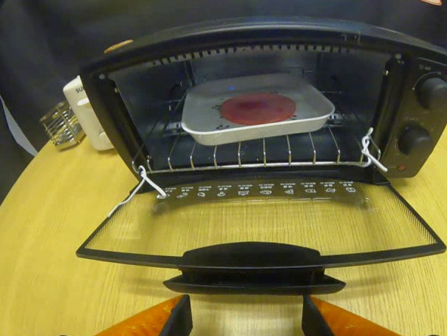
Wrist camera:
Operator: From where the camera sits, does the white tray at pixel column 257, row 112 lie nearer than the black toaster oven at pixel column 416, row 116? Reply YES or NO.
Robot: NO
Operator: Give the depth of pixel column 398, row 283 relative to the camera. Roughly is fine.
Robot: 15 cm
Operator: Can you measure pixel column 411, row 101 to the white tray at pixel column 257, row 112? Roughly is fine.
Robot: 16 cm
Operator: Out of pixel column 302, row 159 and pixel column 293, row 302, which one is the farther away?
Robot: pixel column 302, row 159
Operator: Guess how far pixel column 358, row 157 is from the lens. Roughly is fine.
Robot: 23 cm
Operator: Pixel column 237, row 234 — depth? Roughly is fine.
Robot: 22 cm
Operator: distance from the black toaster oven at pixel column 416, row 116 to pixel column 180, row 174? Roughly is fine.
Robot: 25 cm
